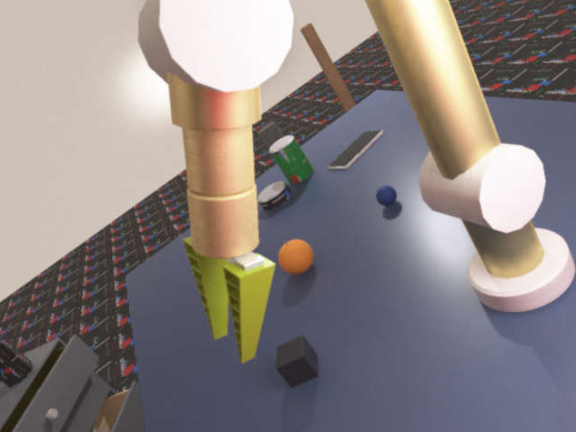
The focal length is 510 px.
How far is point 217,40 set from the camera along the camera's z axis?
13.89 inches

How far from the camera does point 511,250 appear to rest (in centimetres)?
59.9

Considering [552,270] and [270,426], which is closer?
[552,270]

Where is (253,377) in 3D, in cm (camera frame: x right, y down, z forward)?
(-5.4, 25.1, 80.1)

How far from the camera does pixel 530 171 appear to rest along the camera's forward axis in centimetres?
55.6

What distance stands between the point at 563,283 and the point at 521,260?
0.06 m

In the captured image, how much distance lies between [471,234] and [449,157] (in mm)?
115

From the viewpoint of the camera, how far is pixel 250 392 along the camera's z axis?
77.7 cm

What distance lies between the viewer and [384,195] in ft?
3.18

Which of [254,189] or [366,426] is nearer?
[254,189]

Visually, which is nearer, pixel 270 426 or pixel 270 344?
pixel 270 426

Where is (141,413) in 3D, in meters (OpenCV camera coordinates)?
(-0.474, 0.639, 1.682)

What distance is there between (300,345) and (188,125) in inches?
16.80

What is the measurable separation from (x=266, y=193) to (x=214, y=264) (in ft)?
2.67

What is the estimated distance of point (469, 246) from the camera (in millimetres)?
768

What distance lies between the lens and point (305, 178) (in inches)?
52.07

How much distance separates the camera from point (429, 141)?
565 millimetres
